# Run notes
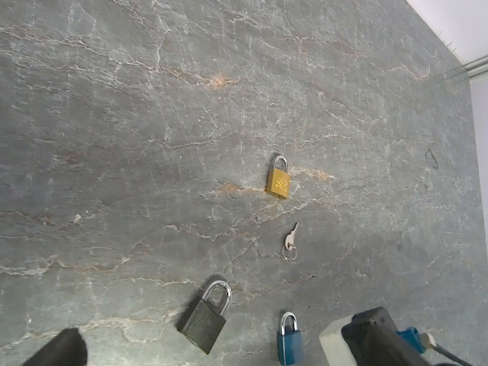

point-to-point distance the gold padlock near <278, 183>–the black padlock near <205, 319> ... 14.1 cm
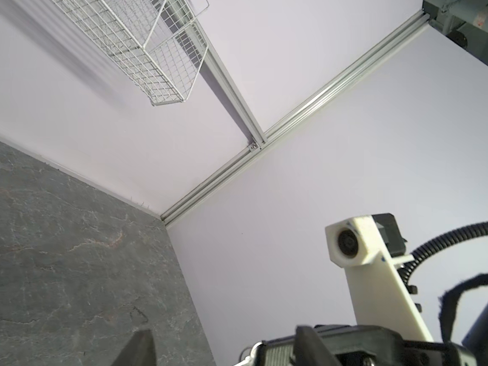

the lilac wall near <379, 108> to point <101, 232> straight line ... 76.8 cm
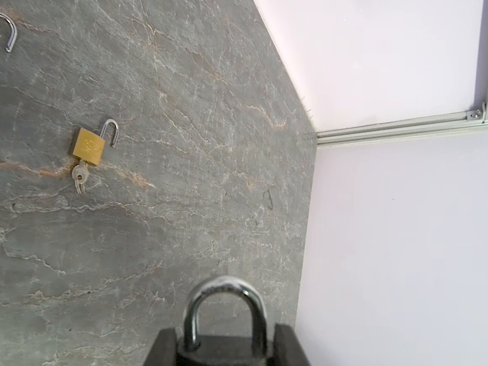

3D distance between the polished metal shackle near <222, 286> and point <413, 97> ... 79.8 cm
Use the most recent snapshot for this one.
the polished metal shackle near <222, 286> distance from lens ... 8.9 cm
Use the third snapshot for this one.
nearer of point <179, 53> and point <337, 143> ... point <179, 53>
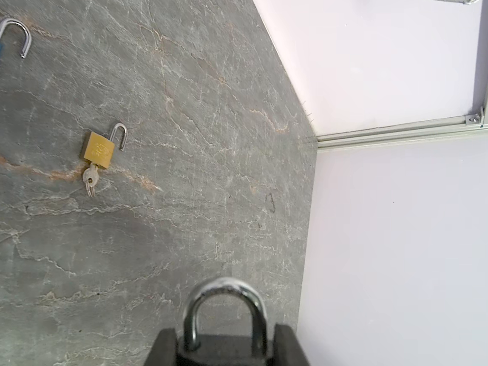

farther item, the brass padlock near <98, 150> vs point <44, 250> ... the brass padlock near <98, 150>
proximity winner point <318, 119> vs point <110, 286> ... point <110, 286>
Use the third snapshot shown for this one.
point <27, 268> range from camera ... 20.6 cm
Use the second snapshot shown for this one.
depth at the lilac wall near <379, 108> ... 82.5 cm
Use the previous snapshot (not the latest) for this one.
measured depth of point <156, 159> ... 32.2 cm
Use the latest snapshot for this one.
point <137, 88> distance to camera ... 30.0 cm
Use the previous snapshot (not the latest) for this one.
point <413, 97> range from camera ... 73.4 cm
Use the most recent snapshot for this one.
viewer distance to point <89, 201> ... 24.7 cm
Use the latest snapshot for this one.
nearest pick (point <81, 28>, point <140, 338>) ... point <81, 28>
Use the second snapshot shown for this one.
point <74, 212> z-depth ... 53.3 cm
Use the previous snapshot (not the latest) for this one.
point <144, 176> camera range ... 30.6 cm
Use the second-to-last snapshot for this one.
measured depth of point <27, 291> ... 20.5 cm
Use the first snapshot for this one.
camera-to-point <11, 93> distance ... 17.7 cm
